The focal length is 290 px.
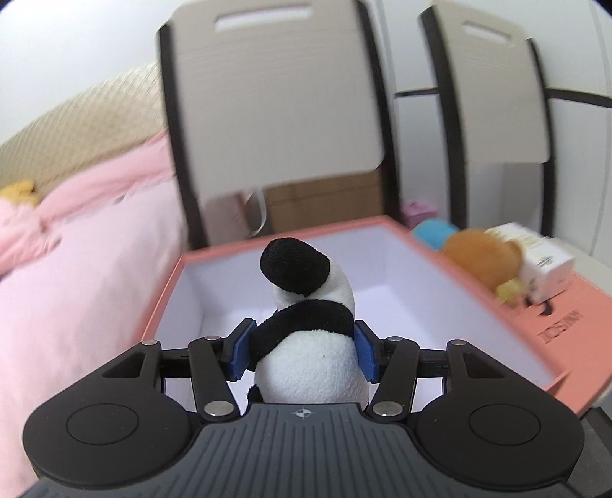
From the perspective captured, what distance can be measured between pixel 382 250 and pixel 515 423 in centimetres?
38.2

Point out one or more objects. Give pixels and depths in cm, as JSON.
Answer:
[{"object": "black-and-white panda plush", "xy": [310, 326], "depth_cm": 12.7}, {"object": "open pink box", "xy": [474, 303], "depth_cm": 21.8}]

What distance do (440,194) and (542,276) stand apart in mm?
904

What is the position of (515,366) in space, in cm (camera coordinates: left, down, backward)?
(-16.0, 8.2, -16.1)

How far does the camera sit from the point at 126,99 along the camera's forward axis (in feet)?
2.921

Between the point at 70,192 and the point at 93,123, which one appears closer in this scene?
the point at 70,192

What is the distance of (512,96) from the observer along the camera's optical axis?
391 millimetres

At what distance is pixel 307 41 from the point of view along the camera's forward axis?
0.340m

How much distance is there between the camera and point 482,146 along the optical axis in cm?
41.6

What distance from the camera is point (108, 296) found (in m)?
0.230

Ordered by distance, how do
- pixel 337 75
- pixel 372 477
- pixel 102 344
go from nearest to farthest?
1. pixel 372 477
2. pixel 102 344
3. pixel 337 75

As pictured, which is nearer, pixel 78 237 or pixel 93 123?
pixel 78 237

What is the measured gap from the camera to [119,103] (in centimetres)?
88.8

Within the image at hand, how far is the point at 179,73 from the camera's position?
1.092 feet

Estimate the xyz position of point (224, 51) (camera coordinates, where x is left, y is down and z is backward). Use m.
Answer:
(0.117, -0.301, -0.332)

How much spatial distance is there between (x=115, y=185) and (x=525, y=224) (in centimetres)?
118.8

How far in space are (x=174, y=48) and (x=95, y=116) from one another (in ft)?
3.087

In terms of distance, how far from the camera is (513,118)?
1.331 feet
